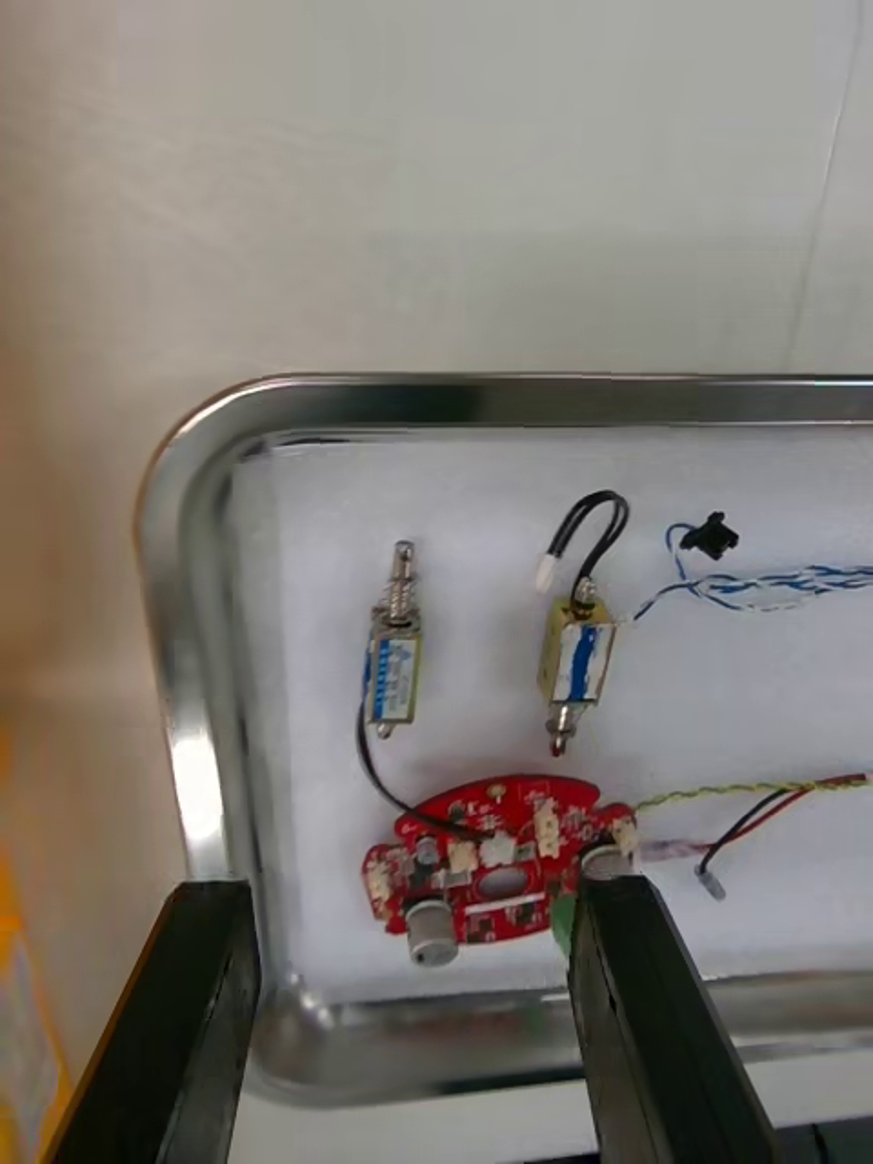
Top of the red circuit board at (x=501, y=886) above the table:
2.0 centimeters.
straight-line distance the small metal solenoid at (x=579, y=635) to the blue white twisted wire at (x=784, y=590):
7.0 centimeters.
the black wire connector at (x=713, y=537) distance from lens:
20.3 centimeters.
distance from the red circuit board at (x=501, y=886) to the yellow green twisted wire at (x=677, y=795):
6.9 centimeters.
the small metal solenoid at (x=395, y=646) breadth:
1.4 centimeters.
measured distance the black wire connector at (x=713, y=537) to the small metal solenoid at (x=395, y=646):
9.6 centimeters.
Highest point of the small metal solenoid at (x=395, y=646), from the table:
1.9 centimeters.
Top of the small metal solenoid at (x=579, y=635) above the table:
1.5 centimeters.
